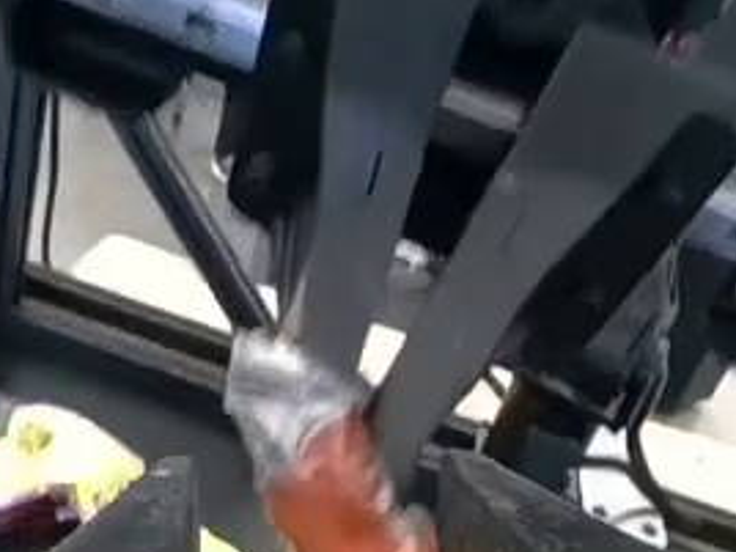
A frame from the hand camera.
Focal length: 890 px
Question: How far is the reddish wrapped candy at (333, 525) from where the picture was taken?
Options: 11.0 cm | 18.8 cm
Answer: 11.0 cm

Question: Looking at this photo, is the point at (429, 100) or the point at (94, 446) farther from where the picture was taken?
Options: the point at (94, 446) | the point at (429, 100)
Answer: the point at (94, 446)

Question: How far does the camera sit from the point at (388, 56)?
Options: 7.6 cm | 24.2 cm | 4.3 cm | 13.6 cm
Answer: 13.6 cm

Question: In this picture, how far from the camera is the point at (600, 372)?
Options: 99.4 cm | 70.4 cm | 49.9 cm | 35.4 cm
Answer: 49.9 cm

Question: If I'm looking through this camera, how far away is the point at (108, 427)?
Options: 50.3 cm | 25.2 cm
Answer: 50.3 cm

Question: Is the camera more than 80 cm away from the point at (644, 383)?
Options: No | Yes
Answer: No

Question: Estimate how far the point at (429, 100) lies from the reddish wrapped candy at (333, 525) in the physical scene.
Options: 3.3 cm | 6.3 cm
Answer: 6.3 cm

